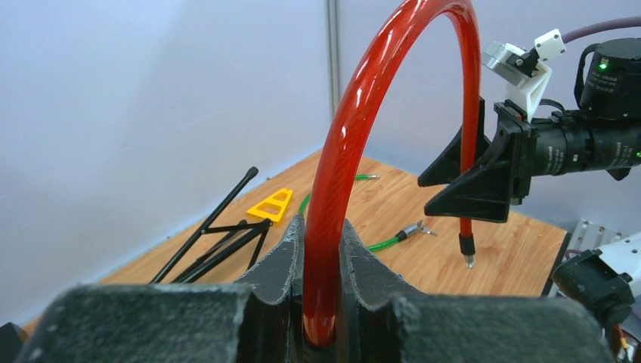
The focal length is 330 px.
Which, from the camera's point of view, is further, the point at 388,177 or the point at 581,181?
the point at 388,177

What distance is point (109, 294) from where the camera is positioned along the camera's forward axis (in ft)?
0.112

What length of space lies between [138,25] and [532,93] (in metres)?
0.649

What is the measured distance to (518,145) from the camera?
0.930 feet

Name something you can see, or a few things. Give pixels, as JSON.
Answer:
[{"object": "red cable", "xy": [355, 151]}]

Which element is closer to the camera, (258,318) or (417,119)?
(258,318)

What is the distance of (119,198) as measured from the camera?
2.229ft

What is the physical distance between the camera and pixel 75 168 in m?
0.603

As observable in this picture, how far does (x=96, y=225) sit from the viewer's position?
0.664 metres

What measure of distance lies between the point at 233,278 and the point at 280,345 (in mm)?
660

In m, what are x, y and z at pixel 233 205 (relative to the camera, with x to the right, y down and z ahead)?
(-0.246, 0.055, 0.871)

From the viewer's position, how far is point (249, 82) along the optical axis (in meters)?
0.819

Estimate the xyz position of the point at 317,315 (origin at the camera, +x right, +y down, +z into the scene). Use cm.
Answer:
(-0.3, 4.4, 10.9)

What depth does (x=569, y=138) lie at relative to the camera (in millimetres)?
300

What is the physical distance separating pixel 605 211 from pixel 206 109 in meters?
0.926

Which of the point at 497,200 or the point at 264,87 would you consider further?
the point at 264,87

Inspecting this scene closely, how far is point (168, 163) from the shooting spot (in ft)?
2.414

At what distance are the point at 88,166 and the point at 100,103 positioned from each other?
124mm
